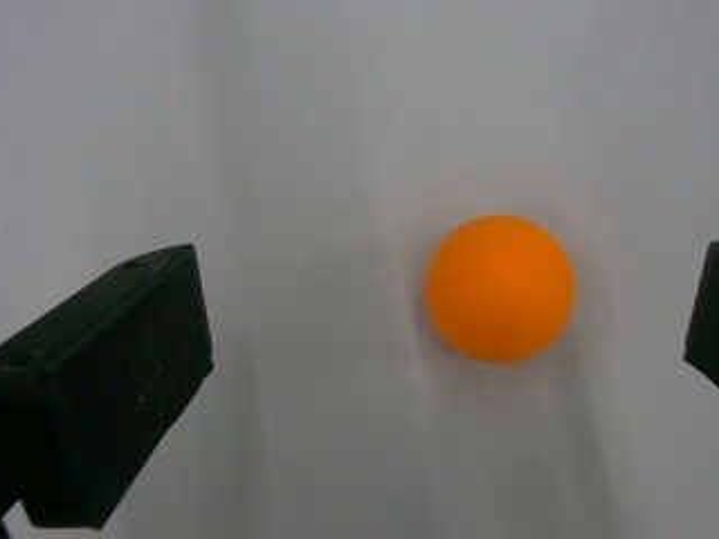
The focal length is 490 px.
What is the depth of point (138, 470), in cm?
6.9
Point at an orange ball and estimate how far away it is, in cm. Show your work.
Pixel: (502, 288)
Endpoints: (423, 289), (574, 289)
Size in pixels = 574 − 423 = 151 px
Physical size ≈ 3.9 cm
Distance from the camera = focal length × physical size ÷ size in pixels = 490 × 3.9 ÷ 151 = 12.7 cm
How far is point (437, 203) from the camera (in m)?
0.156
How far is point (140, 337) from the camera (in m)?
0.070
